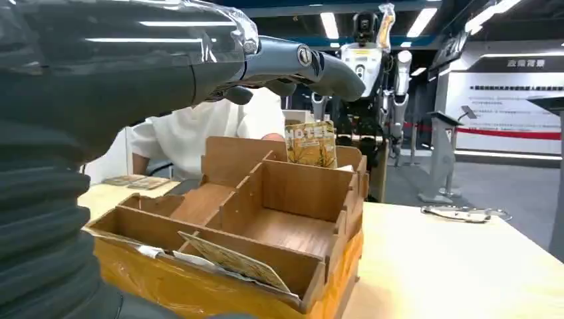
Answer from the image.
Next: the spot at (376, 183) or the spot at (368, 126), which is closer to the camera? Answer: the spot at (368, 126)
Let me know the depth of the spot at (368, 127). Report lengths in m. Answer: approx. 2.16 m
What's the depth of the spot at (146, 131) in this frame, in m? Answer: approx. 0.99 m
How distant is the spot at (368, 127) from the spot at (376, 183), in m? Answer: approx. 0.59 m
